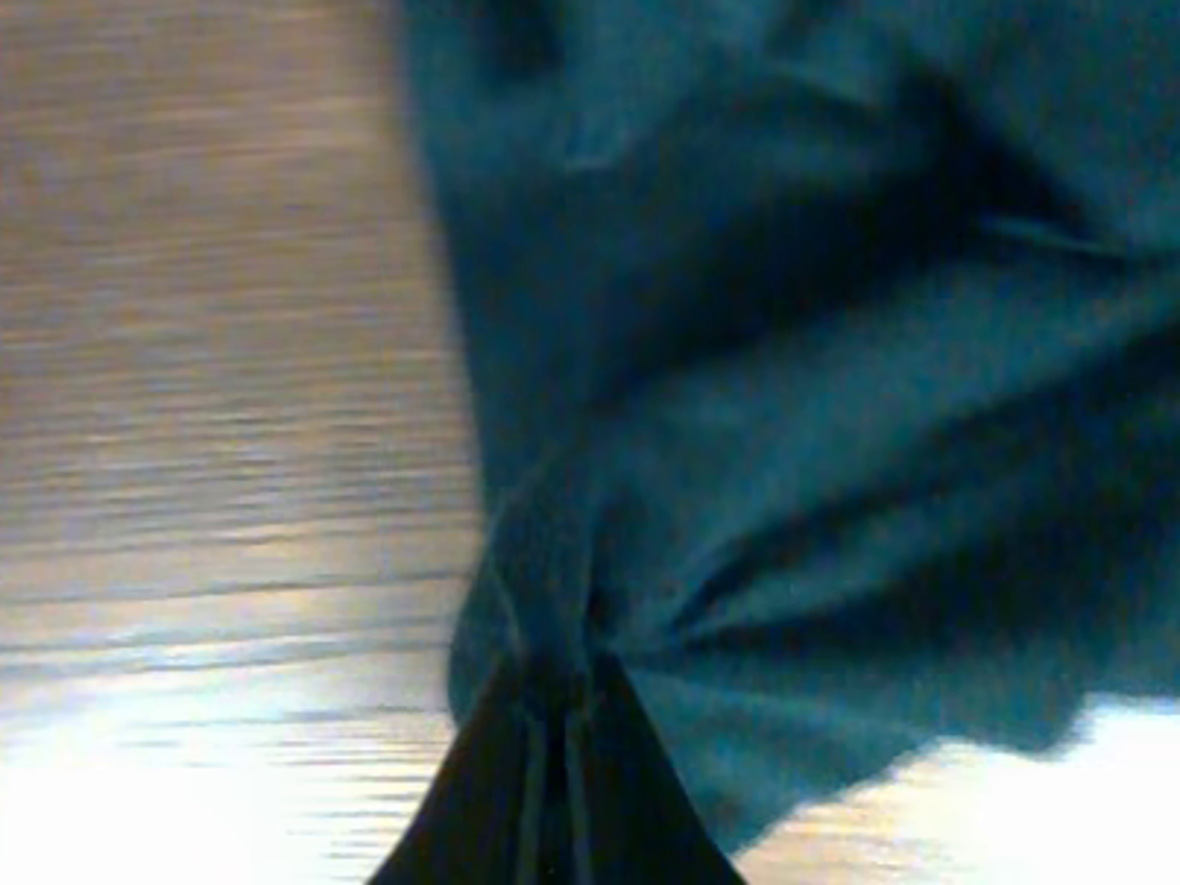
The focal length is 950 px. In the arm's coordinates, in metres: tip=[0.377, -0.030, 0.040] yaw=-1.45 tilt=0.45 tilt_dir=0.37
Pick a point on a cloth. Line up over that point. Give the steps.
Cloth: at (958, 133)
Where the gripper would land: (600, 578)
Offset right in the picture ~ 0.051 m
Offset up in the picture ~ 0.067 m
Picture right, in the arm's axes = (cos(yaw), sin(yaw)) = (cos(-1.45), sin(-1.45)) = (0.121, -0.993)
Picture up, in the arm's axes = (-sin(yaw), cos(yaw)) = (0.993, 0.121)
Move = offset right * picture right + offset up * picture up = 0.051 * (0.121, -0.993) + 0.067 * (0.993, 0.121) = (0.073, -0.043) m
Goal = tip + move = (0.377, -0.030) + (0.073, -0.043) = (0.450, -0.073) m
Distance to move = sqrt(0.073**2 + (-0.043)**2) = 0.085 m
Lined up before the move (within 0.02 m)? 0.085 >= 0.02, so no
